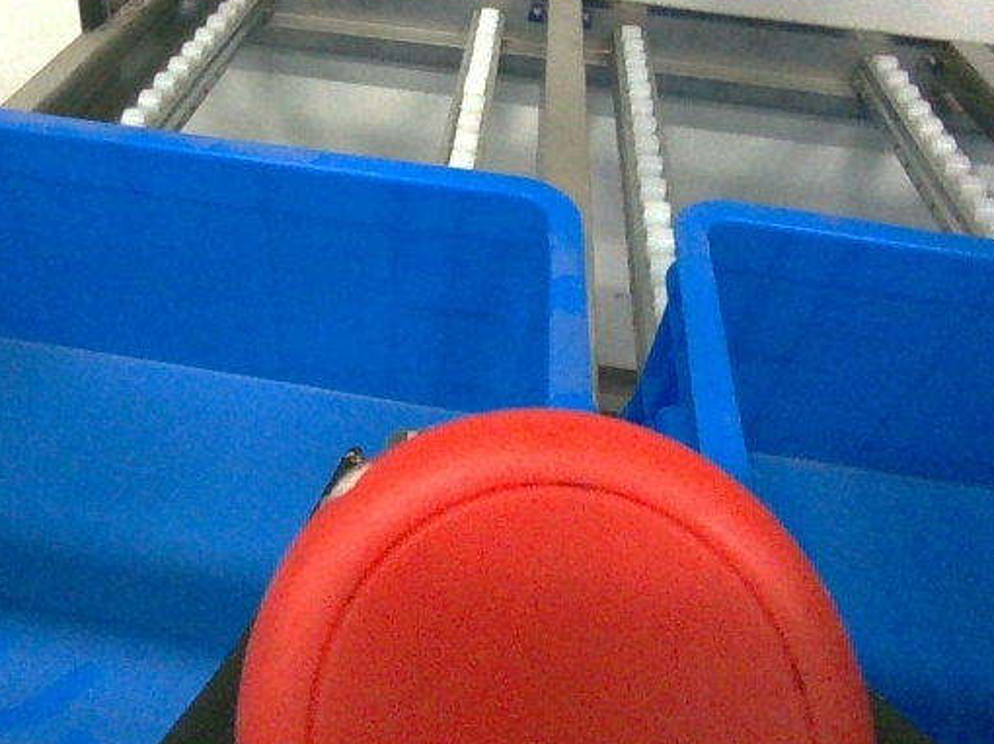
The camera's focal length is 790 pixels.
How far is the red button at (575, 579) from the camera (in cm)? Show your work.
Actual size ≈ 5.0 cm
Endpoints: (273, 579), (819, 579)
Size in the image = 819 - 273 = 546 px
Depth = focal length * actual size / size in the image = 790 * 5.0 / 546 = 7.2 cm
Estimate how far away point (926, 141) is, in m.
0.789
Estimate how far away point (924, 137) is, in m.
0.794
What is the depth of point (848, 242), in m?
0.352
